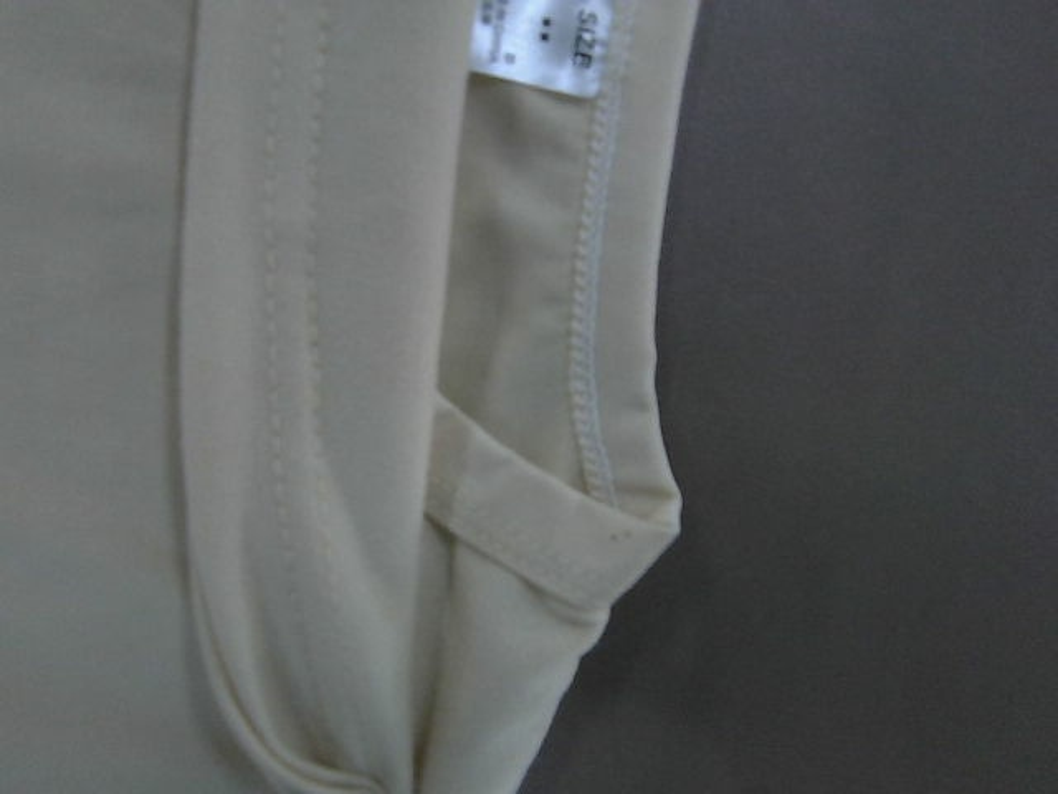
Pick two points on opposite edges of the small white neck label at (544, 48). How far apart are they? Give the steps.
Physical size ≈ 2.4 cm
Endpoints: (471, 48), (607, 48)
Apparent size = 607 − 471 = 136 px
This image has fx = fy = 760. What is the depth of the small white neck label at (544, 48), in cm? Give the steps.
Depth = focal length × physical size / apparent size = 760 × 2.4 / 136 = 13.4 cm
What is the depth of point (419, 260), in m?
0.129
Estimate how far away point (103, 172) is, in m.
0.125
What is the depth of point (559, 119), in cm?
13.4
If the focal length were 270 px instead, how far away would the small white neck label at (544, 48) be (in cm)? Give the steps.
Depth = focal length × physical size / apparent size = 270 × 2.4 / 136 = 4.8 cm
